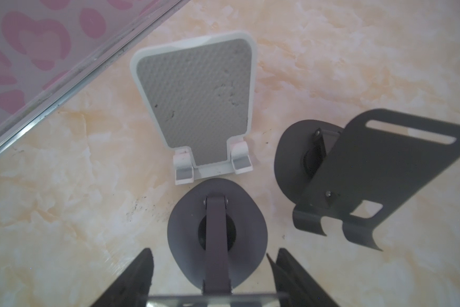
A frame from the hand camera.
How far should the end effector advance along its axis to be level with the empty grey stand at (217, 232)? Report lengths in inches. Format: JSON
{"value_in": 1.0}

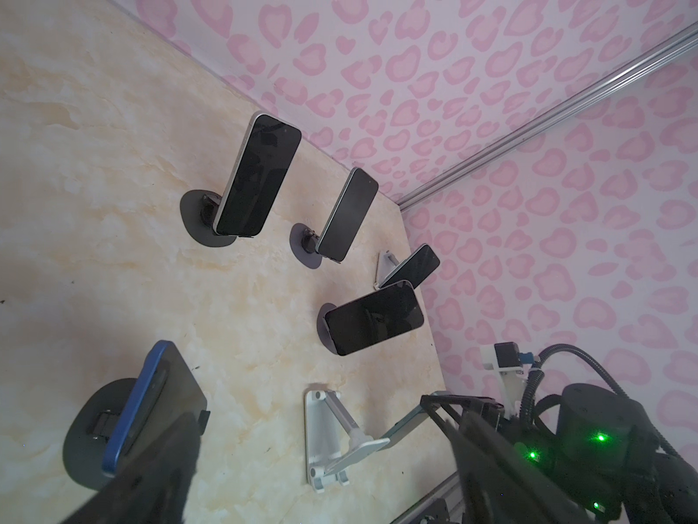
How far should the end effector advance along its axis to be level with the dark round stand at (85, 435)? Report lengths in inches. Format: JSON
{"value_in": 4.0}

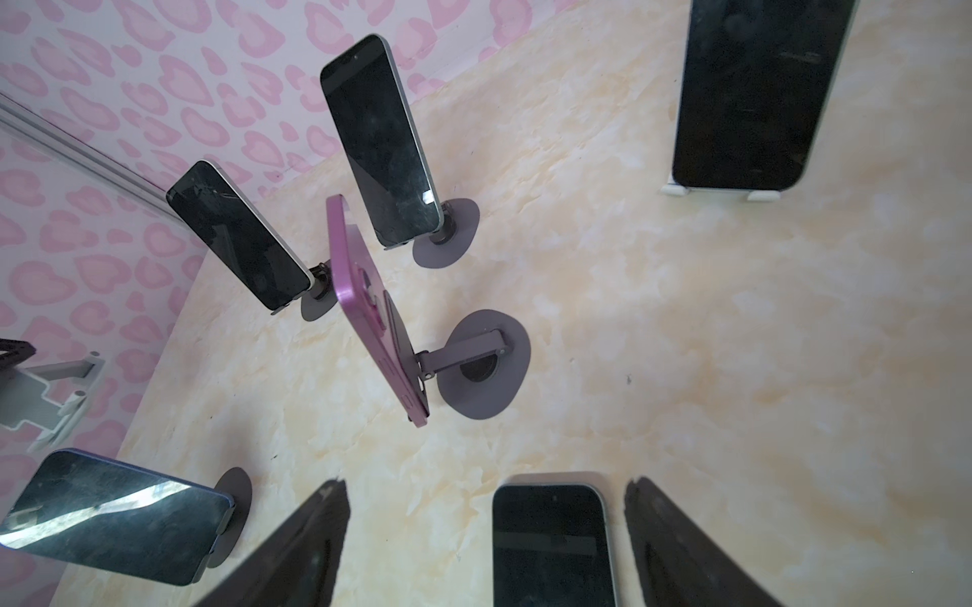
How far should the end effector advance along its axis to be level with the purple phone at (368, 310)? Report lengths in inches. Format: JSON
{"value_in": 2.6}

